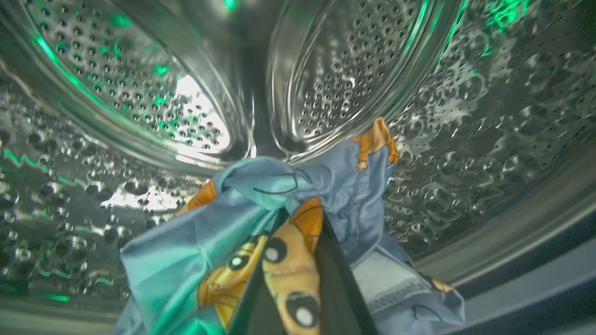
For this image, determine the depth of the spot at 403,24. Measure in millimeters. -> 239
